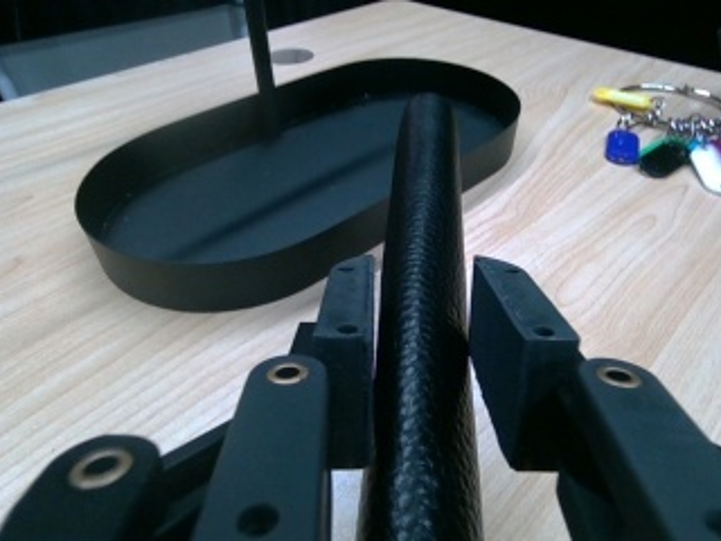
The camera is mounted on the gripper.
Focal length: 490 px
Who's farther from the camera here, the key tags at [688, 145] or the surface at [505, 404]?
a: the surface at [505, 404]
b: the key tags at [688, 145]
b
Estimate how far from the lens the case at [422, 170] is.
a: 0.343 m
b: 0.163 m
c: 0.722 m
b
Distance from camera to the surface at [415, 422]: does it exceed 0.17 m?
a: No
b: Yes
a
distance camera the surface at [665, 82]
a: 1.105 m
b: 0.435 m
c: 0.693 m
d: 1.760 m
b
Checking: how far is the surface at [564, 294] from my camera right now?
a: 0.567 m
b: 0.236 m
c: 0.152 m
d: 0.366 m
b
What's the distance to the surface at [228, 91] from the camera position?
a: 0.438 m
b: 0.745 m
a
